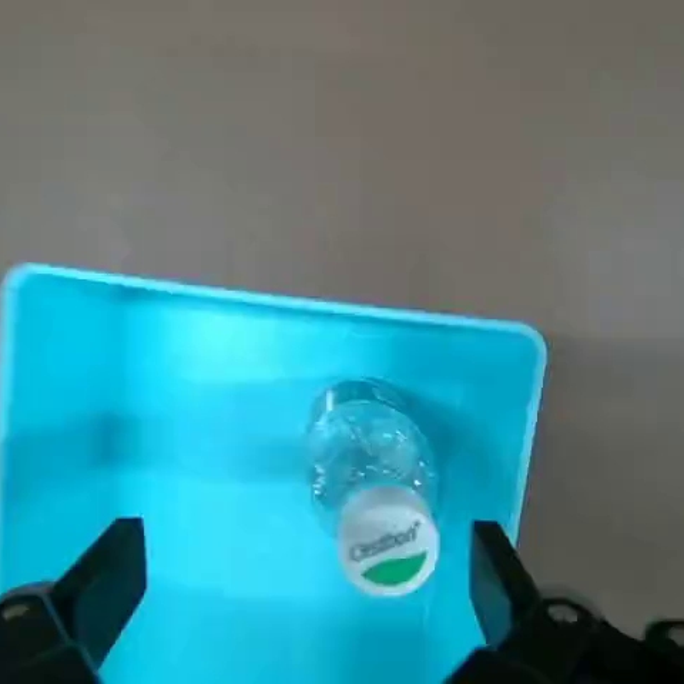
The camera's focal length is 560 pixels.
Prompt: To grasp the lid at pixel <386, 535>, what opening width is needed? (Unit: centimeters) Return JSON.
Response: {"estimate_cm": 3.1}

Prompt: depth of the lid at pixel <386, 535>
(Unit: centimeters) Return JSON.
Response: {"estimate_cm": 17.2}

